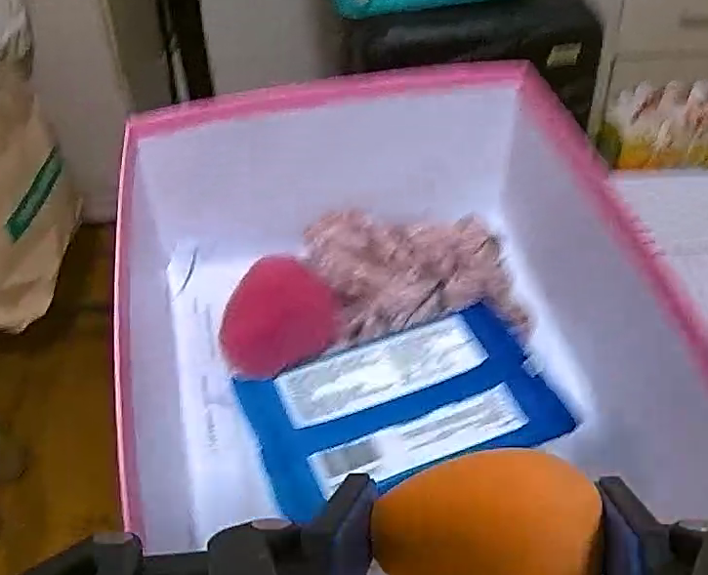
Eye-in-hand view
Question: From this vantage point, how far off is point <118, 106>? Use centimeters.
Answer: 125.9 centimeters

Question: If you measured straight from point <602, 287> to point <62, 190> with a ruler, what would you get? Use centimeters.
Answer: 102.5 centimeters

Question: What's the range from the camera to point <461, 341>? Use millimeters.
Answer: 339 millimeters

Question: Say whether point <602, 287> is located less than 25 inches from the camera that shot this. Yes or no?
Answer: yes

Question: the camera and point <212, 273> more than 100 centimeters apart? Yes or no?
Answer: no

